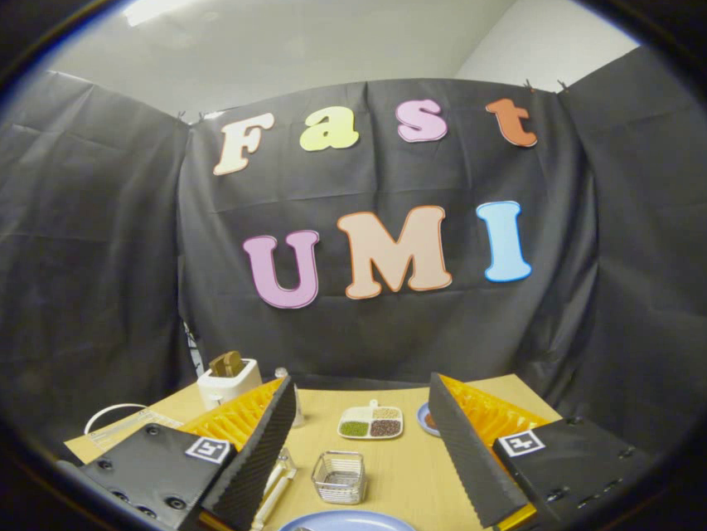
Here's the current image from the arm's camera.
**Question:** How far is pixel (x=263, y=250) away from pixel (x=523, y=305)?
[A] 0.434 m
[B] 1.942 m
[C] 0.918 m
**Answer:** [C]

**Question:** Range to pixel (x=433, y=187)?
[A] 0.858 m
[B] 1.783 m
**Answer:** [A]

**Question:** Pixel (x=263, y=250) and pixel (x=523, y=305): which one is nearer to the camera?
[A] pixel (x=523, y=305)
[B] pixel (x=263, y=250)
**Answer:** [A]

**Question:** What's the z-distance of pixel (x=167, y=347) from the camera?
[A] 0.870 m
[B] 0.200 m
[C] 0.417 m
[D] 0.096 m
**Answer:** [A]

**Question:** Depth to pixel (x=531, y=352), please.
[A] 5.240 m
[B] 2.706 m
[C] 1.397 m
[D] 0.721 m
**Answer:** [D]

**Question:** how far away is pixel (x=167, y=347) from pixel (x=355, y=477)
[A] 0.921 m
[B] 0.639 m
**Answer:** [A]

